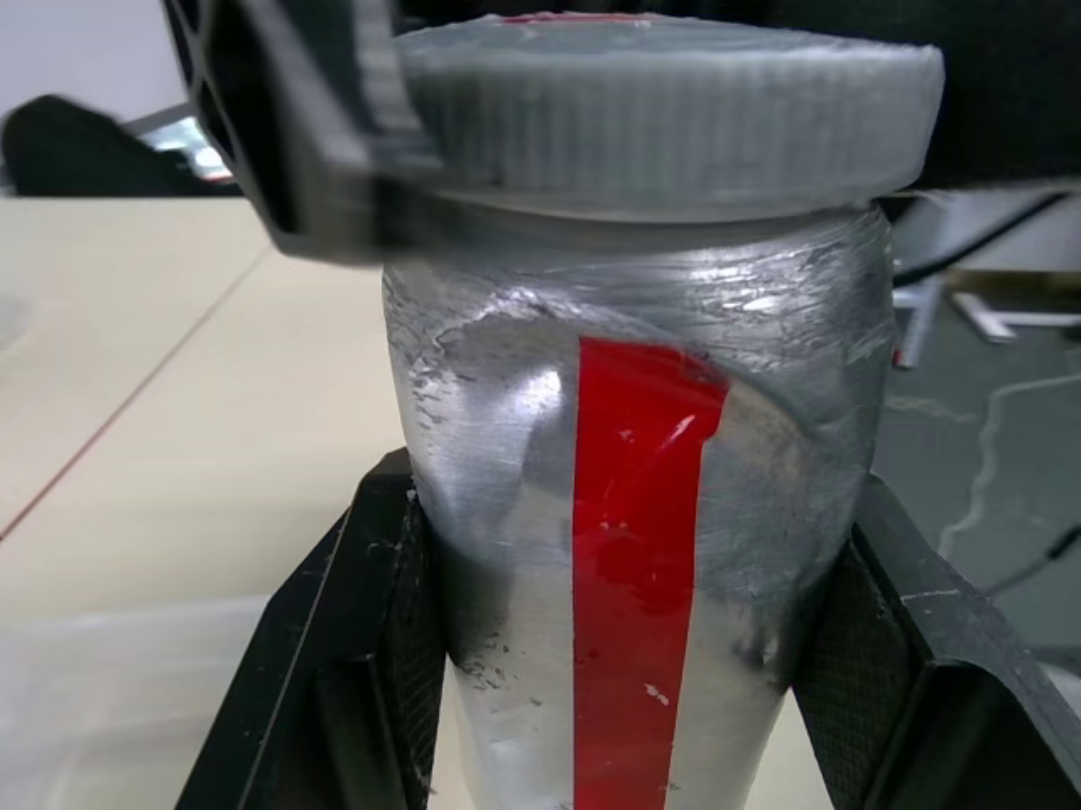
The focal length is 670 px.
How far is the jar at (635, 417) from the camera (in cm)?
6.5
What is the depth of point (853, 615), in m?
0.067
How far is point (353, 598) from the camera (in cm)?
6.3
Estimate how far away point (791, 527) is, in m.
0.061
